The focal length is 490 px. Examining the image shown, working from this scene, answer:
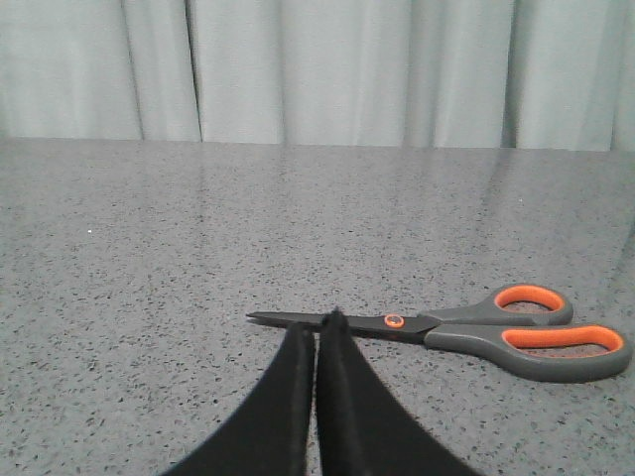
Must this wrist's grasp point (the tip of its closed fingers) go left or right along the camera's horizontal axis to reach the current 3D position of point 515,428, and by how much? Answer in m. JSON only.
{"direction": "right", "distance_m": 0.086}

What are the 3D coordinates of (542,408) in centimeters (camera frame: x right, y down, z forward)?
(10.3, 8.7, 22.7)

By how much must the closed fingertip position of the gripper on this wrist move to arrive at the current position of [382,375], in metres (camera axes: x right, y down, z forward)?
(0.032, 0.045, 0.126)

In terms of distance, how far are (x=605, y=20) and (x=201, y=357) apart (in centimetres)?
61.6

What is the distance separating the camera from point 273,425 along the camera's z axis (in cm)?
7.2

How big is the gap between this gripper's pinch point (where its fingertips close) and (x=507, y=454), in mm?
132

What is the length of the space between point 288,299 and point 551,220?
26.4 cm

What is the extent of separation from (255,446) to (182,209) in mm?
381

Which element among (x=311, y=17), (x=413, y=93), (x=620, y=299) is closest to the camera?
(x=620, y=299)

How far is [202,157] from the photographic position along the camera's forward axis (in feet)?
1.879

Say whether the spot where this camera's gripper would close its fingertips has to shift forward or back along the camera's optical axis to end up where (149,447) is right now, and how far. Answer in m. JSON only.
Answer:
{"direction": "forward", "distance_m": 0.083}

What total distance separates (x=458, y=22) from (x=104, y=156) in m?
0.442

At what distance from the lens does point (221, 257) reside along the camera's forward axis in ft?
1.153

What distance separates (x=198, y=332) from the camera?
26.9 cm

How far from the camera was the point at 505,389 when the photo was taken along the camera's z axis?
0.237 metres

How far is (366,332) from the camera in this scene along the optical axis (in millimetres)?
269

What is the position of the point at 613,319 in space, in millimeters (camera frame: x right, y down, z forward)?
(178, 61, 298)

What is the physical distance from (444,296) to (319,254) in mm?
95

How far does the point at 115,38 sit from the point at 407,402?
52.8 centimetres

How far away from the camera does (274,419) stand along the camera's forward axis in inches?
2.91

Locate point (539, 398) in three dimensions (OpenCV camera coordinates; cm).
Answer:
(10.4, 8.5, 23.3)

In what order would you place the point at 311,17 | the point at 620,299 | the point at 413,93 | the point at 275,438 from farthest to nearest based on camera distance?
1. the point at 413,93
2. the point at 311,17
3. the point at 620,299
4. the point at 275,438

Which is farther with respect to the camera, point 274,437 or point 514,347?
point 514,347

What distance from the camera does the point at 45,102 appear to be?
596 millimetres

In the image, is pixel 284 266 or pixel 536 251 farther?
pixel 536 251

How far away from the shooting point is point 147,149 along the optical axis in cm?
59.4

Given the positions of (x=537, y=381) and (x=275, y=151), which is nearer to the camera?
(x=537, y=381)
